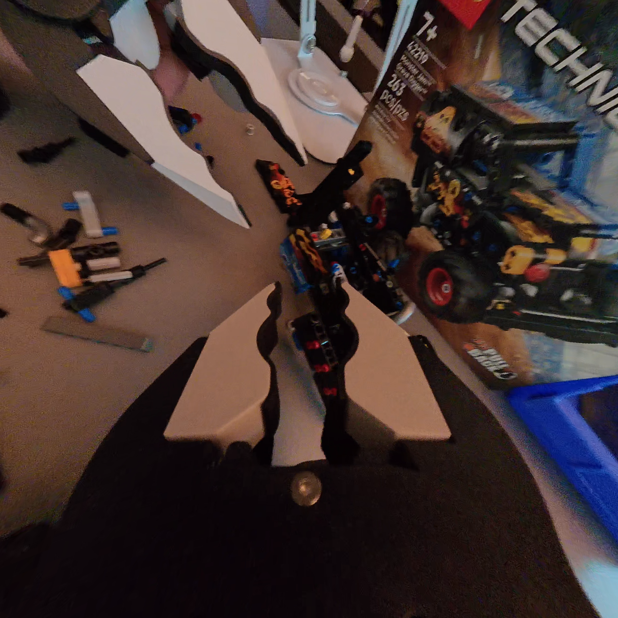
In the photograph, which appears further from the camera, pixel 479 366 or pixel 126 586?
pixel 479 366

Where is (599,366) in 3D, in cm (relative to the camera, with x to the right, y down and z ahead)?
(20.1, 4.0, 18.0)

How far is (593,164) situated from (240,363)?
0.658 ft

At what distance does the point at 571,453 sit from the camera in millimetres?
212

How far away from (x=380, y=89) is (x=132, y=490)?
25.3 centimetres

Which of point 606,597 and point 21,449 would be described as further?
point 606,597

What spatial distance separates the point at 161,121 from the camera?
0.432 ft

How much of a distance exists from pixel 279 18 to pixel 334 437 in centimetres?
59.2

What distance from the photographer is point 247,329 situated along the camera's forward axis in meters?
0.096

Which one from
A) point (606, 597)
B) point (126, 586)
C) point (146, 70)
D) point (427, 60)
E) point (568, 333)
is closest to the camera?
point (126, 586)

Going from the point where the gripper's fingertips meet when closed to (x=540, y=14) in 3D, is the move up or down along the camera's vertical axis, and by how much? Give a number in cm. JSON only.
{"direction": "up", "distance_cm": 12.5}

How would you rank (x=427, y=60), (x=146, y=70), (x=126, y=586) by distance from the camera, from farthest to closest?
(x=427, y=60)
(x=146, y=70)
(x=126, y=586)

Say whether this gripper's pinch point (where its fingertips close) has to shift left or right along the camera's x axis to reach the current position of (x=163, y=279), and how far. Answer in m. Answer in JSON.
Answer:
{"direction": "left", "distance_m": 0.105}

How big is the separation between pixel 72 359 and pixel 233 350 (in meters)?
0.129

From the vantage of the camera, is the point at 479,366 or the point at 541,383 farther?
the point at 479,366

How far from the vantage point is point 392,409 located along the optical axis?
68mm

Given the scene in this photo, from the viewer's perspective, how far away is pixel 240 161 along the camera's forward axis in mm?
258

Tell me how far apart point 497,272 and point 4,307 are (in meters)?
0.318

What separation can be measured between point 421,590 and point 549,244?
0.202m

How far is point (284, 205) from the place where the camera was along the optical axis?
0.806ft

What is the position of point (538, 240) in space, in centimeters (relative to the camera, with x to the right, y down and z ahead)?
(14.7, -4.4, 16.7)

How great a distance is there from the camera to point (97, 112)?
0.392 ft

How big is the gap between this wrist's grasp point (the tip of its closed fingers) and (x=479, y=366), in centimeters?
20.0

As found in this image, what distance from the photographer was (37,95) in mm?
208

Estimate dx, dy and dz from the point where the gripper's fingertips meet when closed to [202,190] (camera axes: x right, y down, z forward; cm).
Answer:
(-6.3, -5.6, 0.1)

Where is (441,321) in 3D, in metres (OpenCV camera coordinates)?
(0.128, 0.012, 0.250)

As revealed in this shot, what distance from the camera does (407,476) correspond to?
0.051 metres
